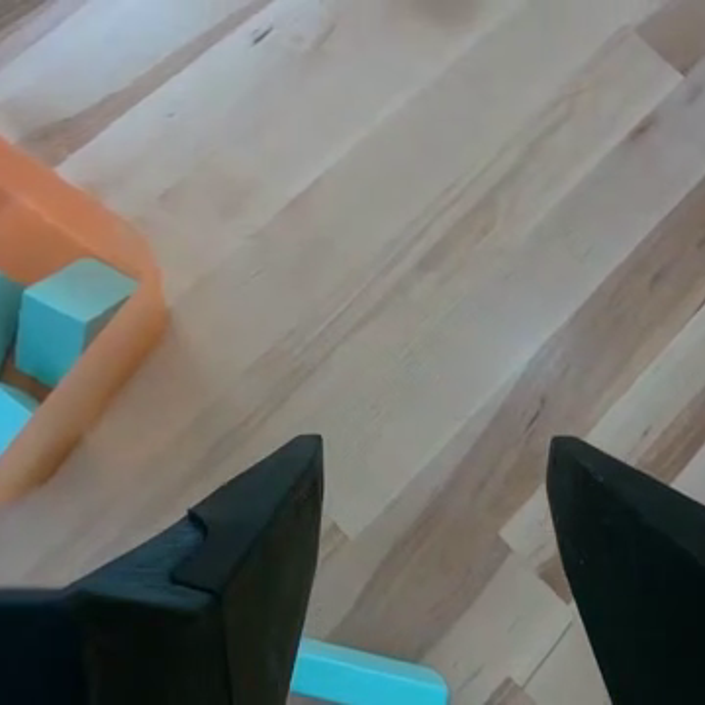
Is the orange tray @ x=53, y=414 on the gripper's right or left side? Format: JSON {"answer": "left"}
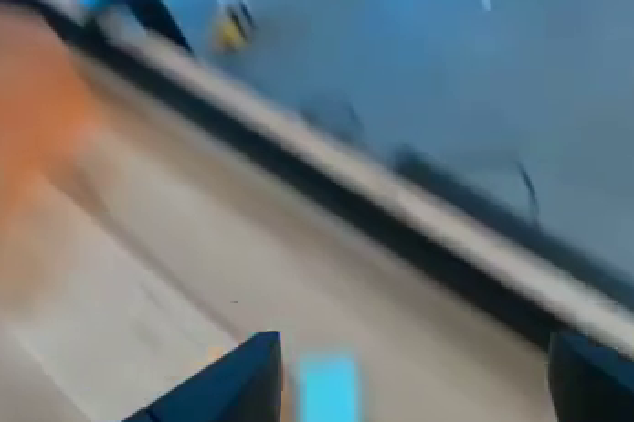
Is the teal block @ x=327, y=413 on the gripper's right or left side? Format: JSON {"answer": "left"}
